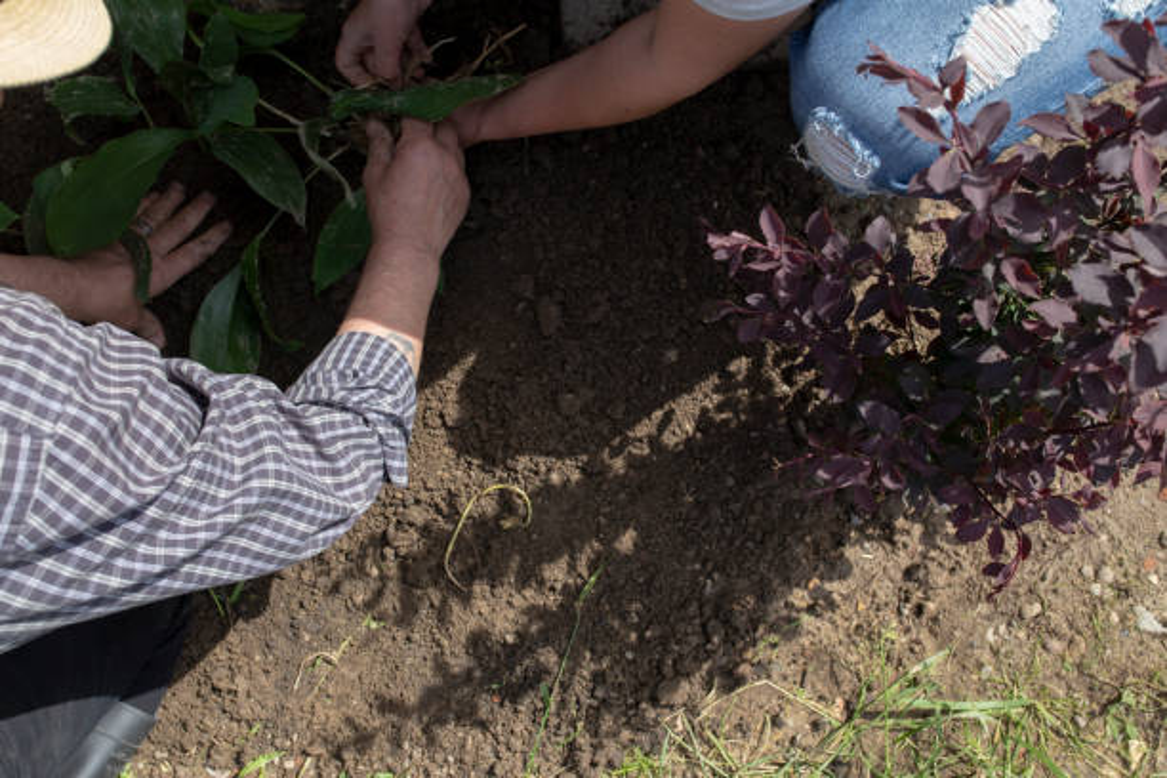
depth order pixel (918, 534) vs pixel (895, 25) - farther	pixel (918, 534)
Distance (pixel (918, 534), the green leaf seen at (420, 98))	21.4 in
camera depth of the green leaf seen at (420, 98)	34.9 in
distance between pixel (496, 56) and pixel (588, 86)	5.6 in
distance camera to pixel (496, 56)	38.5 in
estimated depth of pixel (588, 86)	34.4 in
